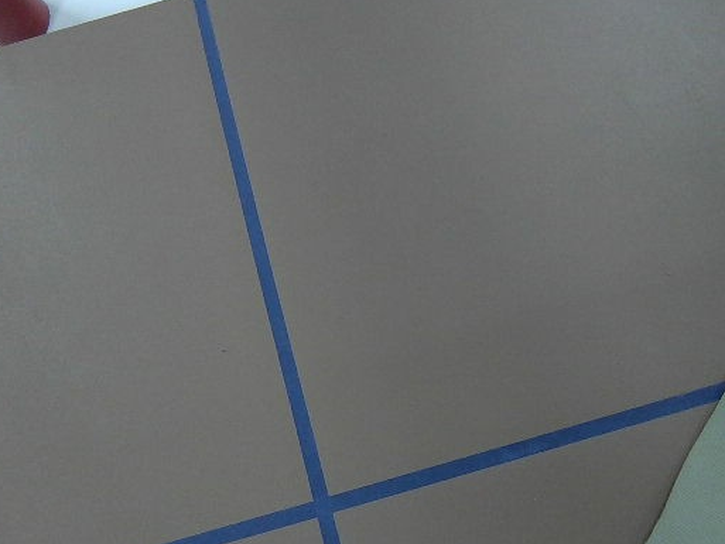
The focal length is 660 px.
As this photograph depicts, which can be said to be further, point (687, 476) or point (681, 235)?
point (681, 235)

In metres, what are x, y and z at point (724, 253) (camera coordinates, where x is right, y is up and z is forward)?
(0.239, 0.012, 0.433)

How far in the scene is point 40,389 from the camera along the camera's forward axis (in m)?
0.44

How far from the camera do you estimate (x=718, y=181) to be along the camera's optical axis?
1.468ft

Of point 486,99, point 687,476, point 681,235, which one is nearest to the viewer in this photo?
point 687,476

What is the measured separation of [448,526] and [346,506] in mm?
63

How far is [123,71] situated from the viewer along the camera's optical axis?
50.5 centimetres

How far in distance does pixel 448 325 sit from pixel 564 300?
78 mm

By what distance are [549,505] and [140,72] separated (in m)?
0.42

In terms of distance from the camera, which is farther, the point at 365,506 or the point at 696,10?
the point at 696,10

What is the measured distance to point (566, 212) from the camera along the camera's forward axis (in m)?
0.45

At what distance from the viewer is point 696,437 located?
0.40 meters

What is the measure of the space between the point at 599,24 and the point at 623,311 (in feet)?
0.71

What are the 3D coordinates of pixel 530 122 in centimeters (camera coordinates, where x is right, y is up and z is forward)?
(12.0, 10.6, 47.0)

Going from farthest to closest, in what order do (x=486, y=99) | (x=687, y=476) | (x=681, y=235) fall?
(x=486, y=99) > (x=681, y=235) > (x=687, y=476)

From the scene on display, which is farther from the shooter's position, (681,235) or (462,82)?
(462,82)

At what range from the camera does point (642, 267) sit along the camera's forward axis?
0.43m

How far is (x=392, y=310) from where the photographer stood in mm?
437

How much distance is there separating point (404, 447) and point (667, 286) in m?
0.20

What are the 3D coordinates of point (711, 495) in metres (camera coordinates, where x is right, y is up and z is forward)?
(0.210, -0.134, 0.390)

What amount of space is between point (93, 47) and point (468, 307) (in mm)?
349

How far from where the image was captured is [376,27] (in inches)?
19.71

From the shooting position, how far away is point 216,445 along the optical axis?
41.9 centimetres
